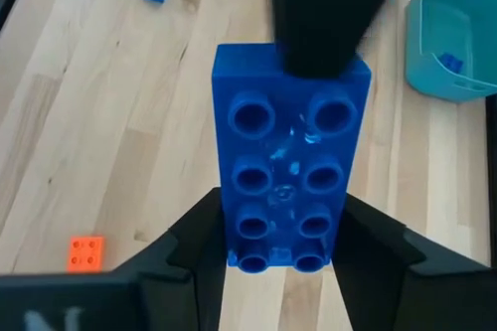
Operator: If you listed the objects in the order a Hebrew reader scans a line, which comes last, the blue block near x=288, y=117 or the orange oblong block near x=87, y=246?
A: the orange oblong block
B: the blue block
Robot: A: the orange oblong block
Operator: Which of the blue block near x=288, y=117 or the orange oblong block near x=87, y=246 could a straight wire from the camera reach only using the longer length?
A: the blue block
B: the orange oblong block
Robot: B: the orange oblong block
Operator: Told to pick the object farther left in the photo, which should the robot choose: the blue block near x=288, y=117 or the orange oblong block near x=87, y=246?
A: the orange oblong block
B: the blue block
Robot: A: the orange oblong block
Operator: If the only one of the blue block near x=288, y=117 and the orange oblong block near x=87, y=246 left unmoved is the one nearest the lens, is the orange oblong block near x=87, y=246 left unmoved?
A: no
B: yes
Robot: A: no
